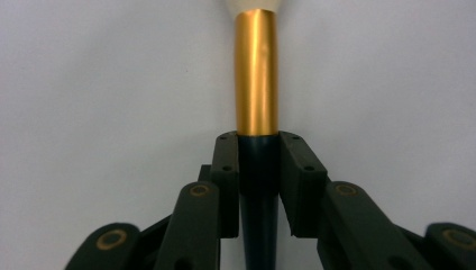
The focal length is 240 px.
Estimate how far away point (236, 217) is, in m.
0.075
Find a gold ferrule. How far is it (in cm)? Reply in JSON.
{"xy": [255, 42], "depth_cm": 8.4}
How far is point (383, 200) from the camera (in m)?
0.116
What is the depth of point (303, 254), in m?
0.114
